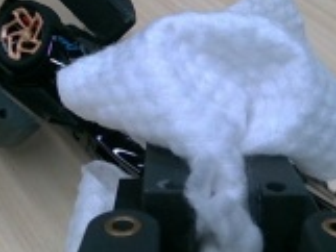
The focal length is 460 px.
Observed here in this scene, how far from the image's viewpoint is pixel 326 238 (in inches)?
2.59

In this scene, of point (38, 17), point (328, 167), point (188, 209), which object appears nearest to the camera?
point (188, 209)

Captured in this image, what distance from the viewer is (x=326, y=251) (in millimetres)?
63

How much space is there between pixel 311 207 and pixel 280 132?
0.019 m

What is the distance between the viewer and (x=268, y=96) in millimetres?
91

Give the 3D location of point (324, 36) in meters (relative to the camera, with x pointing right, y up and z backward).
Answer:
(0.083, 0.048, -0.241)

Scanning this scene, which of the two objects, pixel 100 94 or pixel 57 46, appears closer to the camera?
pixel 100 94

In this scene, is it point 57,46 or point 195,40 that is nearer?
point 195,40

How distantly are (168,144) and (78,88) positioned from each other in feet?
0.069

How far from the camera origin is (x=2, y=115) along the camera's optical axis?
142 mm

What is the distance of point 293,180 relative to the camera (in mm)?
79

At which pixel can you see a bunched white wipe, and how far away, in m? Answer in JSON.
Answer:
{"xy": [230, 88], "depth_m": 0.089}

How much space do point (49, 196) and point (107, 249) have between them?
0.389ft

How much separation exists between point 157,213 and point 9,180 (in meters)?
0.123

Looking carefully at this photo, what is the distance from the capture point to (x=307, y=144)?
0.304ft

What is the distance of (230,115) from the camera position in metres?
0.087

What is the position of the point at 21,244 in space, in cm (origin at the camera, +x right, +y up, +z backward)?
(-5.3, -4.3, -16.2)

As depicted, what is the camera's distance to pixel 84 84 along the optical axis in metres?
0.088
